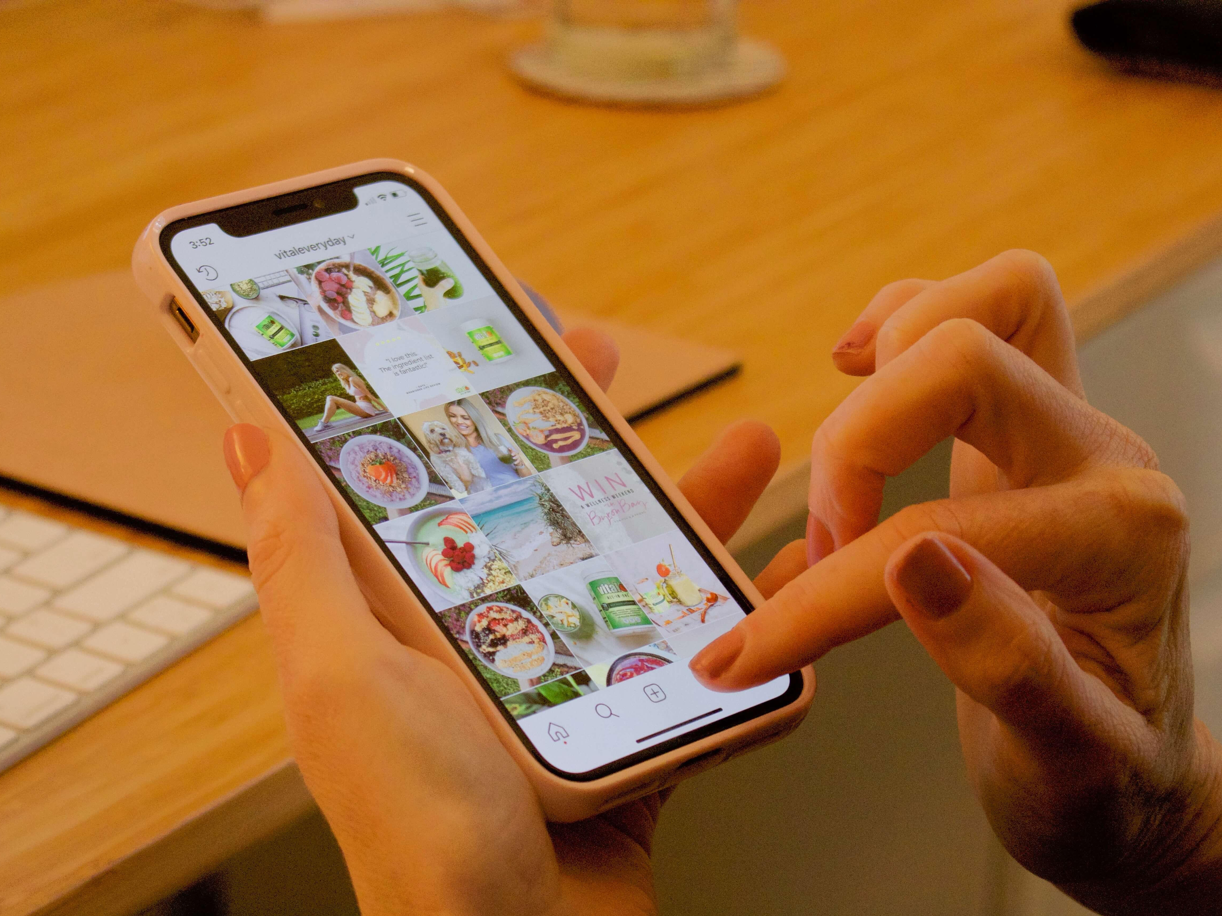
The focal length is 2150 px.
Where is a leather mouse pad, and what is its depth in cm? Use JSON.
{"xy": [135, 398], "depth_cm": 52.7}
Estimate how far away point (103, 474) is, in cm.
49.2
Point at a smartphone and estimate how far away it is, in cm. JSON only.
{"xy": [471, 475], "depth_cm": 43.2}
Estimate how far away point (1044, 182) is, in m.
0.667
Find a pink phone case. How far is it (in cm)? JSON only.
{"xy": [376, 560], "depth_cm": 41.0}
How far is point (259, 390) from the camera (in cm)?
42.0
